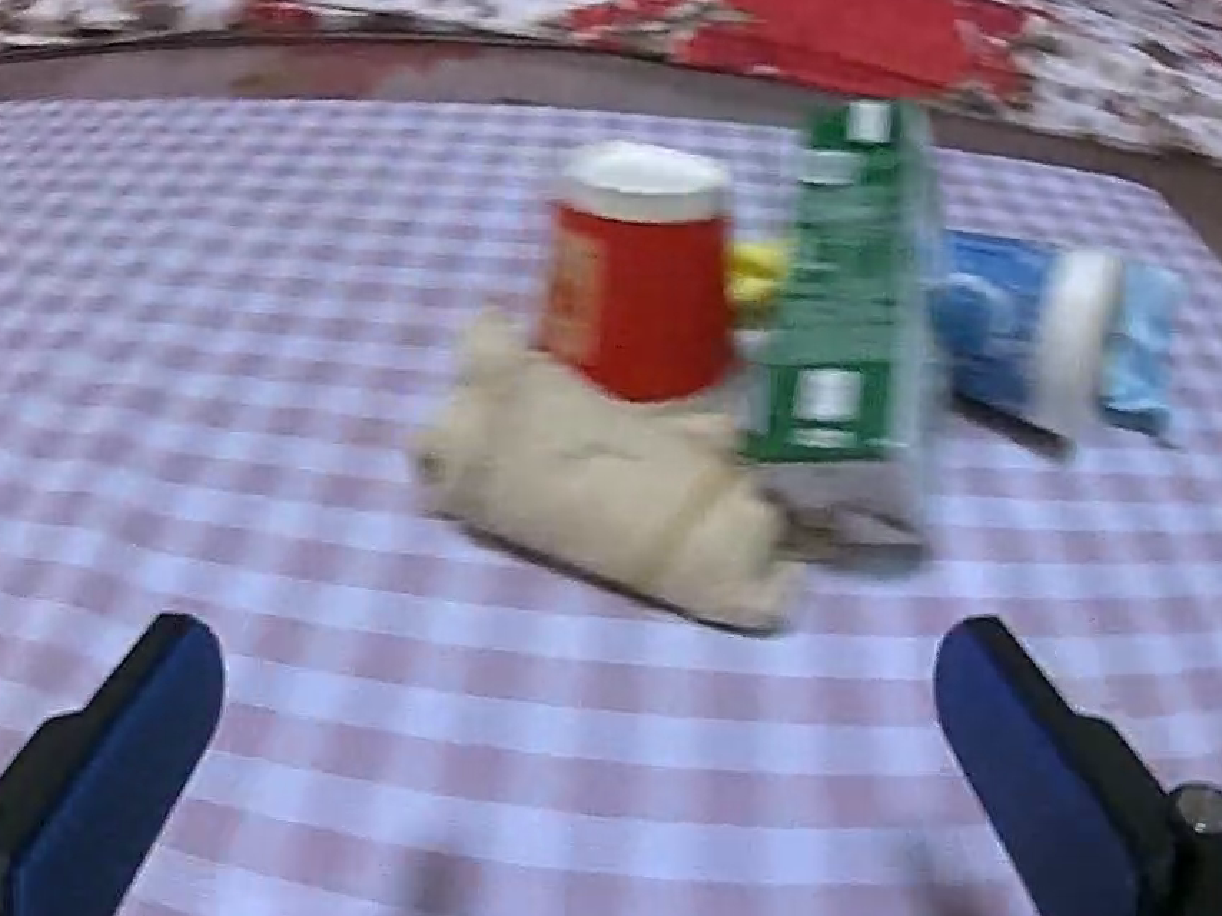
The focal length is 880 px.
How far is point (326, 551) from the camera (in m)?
0.241
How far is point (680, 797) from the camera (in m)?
0.181
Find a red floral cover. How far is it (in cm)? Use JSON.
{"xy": [950, 16], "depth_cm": 52.8}
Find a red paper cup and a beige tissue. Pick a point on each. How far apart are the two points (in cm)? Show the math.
Red paper cup: pixel (640, 312), depth ≈ 25.5 cm
Beige tissue: pixel (624, 494), depth ≈ 22.1 cm
Offset in the image plane ≈ 4.9 cm
Depth offset = 25.5 − 22.1 = 3.4 cm
Total distance = √(offset in the image plane² + depth offset²) = √(4.9² + 3.4²) = 6.0 cm
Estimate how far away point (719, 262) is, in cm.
25.9
